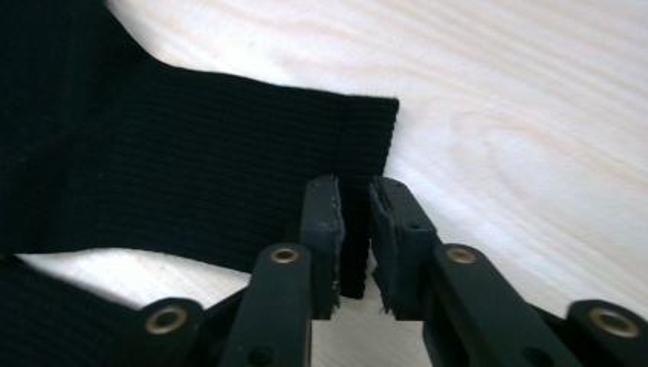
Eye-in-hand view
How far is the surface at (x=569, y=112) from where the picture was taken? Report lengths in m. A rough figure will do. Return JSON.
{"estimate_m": 0.14}

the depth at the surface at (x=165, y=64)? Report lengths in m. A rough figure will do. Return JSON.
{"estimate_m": 0.13}

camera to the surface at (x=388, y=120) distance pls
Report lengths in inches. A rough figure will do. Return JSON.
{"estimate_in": 5}

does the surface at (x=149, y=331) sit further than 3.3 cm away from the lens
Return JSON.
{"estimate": true}

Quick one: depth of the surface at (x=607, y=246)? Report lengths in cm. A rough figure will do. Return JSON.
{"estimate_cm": 12}

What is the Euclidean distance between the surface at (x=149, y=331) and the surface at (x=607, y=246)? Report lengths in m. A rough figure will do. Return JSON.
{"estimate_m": 0.15}

